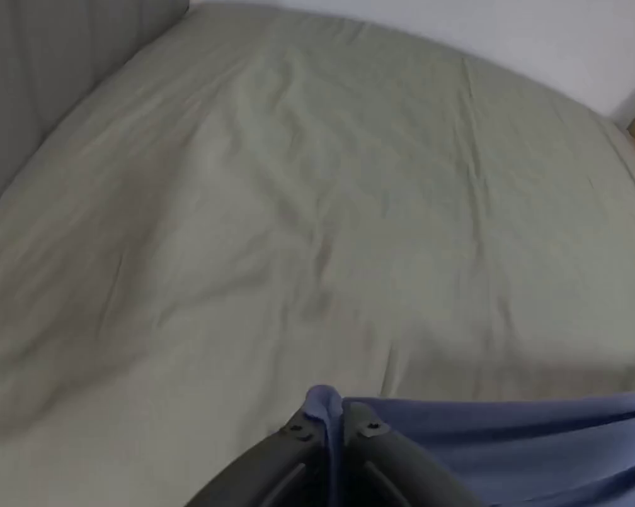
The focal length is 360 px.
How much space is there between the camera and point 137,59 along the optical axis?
51.9 centimetres

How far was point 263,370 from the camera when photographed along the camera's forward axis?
0.251 m

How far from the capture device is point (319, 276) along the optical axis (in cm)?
31.0

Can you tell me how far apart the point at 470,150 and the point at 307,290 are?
361mm

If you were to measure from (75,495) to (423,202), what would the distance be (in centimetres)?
42.7

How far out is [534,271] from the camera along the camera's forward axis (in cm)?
36.8

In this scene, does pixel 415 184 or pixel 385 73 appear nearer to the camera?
pixel 415 184

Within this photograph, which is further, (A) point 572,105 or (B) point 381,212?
(A) point 572,105

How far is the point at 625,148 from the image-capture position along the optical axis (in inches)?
30.61

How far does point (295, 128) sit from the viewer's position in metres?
0.438

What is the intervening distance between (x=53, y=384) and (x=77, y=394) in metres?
0.023

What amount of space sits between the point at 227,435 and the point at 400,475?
185mm

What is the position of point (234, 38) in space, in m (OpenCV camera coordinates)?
(-0.165, -0.424, 0.613)

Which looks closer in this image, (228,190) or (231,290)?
(231,290)

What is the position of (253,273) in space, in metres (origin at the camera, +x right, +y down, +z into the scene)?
(-0.054, 0.017, 0.300)

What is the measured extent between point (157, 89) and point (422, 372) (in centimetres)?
49.7

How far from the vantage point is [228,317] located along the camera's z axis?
271 millimetres

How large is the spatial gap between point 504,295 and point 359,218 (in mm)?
172

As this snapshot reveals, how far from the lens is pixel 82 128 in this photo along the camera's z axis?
1.255 feet

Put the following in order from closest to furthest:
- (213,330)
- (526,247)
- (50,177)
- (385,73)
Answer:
(213,330) → (50,177) → (526,247) → (385,73)

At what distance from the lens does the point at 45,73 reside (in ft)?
1.077

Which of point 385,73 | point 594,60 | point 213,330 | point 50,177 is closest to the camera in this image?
point 213,330

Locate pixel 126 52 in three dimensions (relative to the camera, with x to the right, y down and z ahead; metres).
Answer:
(-0.335, -0.350, 0.506)
